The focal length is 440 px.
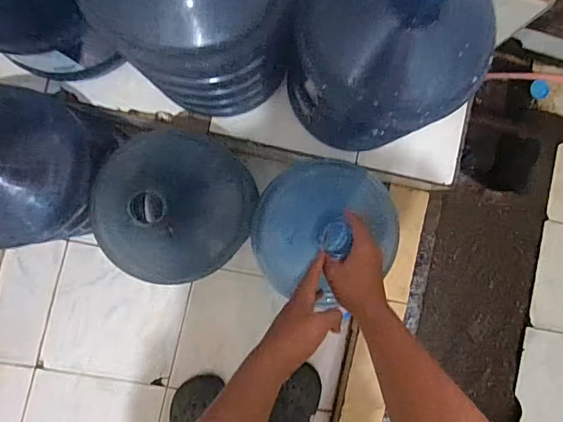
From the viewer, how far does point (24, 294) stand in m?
1.116

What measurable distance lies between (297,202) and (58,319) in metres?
0.684

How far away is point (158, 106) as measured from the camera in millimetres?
861

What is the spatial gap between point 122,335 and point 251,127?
59.3 cm

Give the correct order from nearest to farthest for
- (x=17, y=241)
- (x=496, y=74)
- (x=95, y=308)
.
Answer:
(x=17, y=241)
(x=95, y=308)
(x=496, y=74)

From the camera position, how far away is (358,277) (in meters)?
0.566

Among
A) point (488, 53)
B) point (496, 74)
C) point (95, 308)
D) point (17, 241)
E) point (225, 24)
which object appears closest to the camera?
point (488, 53)

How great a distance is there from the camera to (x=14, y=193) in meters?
0.742

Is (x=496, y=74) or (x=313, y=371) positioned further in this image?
(x=496, y=74)

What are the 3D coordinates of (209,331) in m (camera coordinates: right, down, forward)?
(-0.163, 0.282, 1.110)

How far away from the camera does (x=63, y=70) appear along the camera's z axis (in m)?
0.772

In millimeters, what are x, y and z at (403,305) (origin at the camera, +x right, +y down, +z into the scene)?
(297, 225, 1043)

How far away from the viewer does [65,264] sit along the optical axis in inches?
43.86

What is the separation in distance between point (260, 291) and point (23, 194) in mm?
533

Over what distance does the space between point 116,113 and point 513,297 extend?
105.5 cm

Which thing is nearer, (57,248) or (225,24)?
(225,24)

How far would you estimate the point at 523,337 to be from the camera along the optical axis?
3.717ft

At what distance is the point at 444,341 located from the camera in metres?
1.129

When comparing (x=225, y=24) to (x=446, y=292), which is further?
(x=446, y=292)

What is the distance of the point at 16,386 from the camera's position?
111.1cm

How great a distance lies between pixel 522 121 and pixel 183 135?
37.97 inches

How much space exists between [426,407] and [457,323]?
2.642ft

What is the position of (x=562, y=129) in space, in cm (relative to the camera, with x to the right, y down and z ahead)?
(78.2, -22.4, 111.4)
